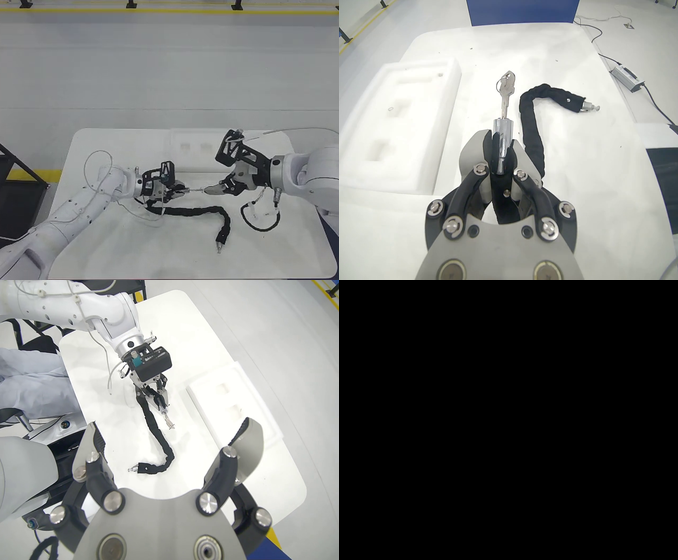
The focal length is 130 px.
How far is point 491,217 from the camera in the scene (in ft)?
0.61

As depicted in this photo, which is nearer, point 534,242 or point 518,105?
point 534,242

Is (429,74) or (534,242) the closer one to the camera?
(534,242)

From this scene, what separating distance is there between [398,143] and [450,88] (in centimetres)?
14.8

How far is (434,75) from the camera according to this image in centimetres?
28.3

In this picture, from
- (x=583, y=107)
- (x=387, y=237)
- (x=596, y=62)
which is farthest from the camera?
(x=596, y=62)

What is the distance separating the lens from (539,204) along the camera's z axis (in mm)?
66

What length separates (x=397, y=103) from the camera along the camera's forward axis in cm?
25.6

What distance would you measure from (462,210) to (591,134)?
0.26 m

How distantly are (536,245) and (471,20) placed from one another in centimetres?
68.9

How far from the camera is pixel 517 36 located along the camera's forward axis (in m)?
0.39

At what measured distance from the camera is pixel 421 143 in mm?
203

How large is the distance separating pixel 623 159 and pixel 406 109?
0.41 metres

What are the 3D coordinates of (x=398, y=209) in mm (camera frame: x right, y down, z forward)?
(-167, 109, 196)

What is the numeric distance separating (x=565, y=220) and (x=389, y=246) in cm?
26.0

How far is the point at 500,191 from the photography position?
0.11m

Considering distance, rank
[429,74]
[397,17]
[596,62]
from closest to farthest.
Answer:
[429,74] → [596,62] → [397,17]

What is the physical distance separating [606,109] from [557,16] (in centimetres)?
44.8

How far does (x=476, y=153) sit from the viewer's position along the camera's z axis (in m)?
0.09

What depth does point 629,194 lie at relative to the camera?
0.18 meters

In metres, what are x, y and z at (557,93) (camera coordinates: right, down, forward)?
(0.115, -0.101, 0.259)

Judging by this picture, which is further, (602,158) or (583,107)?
(583,107)

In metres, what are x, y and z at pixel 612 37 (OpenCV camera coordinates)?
(1.350, -1.275, 1.376)
